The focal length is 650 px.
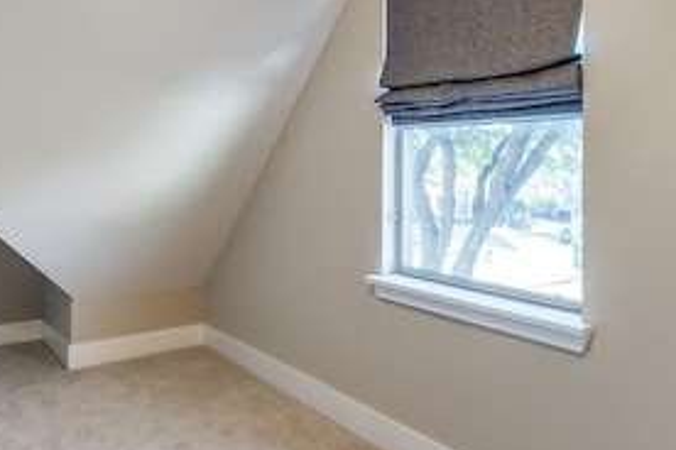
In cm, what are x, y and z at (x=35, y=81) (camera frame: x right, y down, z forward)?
(-110, -53, 232)

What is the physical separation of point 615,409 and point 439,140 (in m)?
1.07

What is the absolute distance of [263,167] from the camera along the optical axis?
10.5 ft

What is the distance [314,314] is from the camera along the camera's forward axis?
291 centimetres

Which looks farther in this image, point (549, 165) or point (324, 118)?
point (324, 118)

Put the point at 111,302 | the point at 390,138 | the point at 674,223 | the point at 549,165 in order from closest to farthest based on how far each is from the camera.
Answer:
the point at 674,223 < the point at 549,165 < the point at 390,138 < the point at 111,302

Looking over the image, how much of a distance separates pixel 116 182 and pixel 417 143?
137 centimetres

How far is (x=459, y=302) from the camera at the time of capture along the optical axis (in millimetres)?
2136

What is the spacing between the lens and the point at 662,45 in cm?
157

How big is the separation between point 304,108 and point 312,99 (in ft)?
0.24

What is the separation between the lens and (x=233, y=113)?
282 centimetres

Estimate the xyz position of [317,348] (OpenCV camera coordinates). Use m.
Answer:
(-0.09, 0.53, 2.91)

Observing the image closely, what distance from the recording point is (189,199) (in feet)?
10.4

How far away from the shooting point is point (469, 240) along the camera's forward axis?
229 cm

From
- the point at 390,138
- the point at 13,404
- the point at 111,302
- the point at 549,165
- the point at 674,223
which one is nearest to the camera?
the point at 674,223

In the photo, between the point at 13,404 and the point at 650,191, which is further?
the point at 13,404

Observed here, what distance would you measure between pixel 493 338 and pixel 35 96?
1.84m

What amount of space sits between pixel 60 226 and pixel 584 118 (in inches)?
91.9

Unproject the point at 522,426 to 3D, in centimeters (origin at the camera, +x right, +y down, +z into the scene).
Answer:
(55, 59, 201)

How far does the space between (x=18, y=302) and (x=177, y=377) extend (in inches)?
52.4

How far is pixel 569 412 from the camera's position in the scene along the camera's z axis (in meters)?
1.86

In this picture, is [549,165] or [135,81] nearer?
[549,165]

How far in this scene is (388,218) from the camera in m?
2.49
